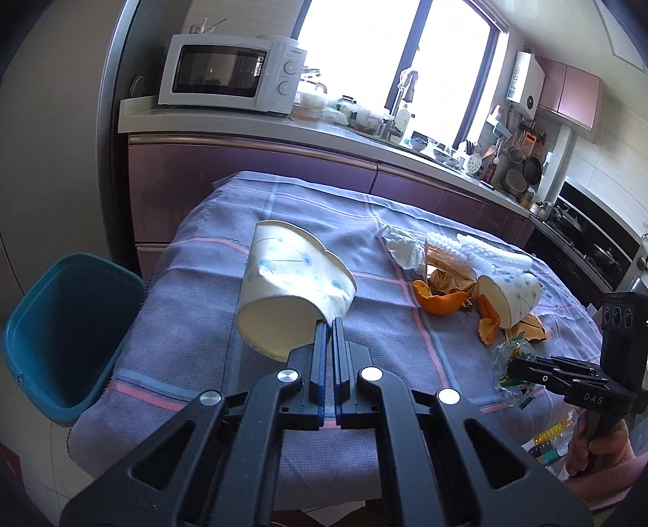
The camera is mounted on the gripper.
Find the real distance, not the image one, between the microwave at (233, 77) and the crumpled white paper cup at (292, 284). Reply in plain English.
About 0.770 m.

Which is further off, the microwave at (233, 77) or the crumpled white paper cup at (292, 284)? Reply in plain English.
The microwave, it's more distant.

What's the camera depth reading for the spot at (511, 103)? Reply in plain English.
Its depth is about 1.235 m.

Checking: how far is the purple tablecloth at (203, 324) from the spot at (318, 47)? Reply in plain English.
Estimated: 1.368 m.

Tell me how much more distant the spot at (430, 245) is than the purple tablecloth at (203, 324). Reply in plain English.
Estimated 0.135 m.

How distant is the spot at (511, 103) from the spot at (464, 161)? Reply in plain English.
~0.741 m

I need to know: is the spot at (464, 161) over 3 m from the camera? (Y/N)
N

